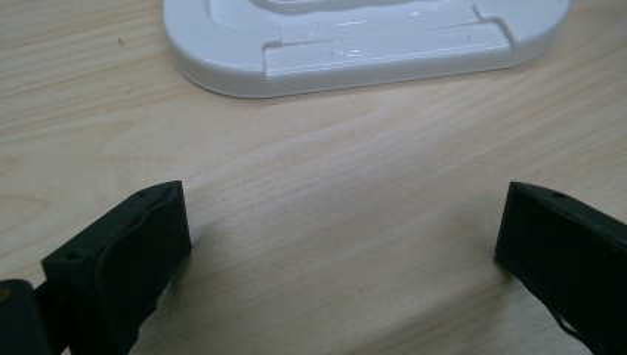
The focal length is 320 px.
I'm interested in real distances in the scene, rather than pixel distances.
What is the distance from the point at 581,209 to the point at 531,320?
38mm

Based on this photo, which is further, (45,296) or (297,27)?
(297,27)

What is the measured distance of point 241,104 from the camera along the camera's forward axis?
0.398 feet

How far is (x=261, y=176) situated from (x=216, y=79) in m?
0.04

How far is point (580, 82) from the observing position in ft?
0.41

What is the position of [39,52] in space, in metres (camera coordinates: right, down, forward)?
(-0.116, -0.053, 0.135)

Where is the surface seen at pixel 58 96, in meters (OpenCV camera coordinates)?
(-0.099, -0.031, 0.124)

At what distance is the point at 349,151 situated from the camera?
112 millimetres

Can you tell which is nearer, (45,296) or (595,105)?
(45,296)

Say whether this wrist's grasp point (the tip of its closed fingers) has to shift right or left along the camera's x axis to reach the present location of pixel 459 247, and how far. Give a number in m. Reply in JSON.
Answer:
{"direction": "right", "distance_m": 0.034}

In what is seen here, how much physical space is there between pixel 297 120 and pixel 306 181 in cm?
2.5

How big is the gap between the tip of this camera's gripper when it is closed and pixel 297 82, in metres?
0.04

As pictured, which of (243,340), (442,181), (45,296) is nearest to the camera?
(45,296)

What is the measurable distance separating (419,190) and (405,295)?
3.4 cm

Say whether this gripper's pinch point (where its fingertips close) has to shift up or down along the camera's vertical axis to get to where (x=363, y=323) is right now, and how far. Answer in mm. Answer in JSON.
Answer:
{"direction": "down", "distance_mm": 34}

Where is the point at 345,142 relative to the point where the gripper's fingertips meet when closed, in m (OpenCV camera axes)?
(0.001, -0.019, 0.001)

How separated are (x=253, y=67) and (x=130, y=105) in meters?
0.05

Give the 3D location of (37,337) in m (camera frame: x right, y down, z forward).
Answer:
(-0.039, 0.023, 0.046)

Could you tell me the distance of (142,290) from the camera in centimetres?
6.7

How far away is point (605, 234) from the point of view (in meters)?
0.06

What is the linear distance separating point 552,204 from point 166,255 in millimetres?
89

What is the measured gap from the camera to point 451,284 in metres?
0.09

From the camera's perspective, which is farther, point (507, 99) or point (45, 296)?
point (507, 99)

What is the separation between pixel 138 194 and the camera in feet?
0.25

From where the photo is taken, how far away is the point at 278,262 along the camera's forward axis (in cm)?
9.5

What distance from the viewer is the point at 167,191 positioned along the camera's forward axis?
0.256 ft

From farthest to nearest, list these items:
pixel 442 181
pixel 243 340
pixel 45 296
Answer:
pixel 442 181, pixel 243 340, pixel 45 296
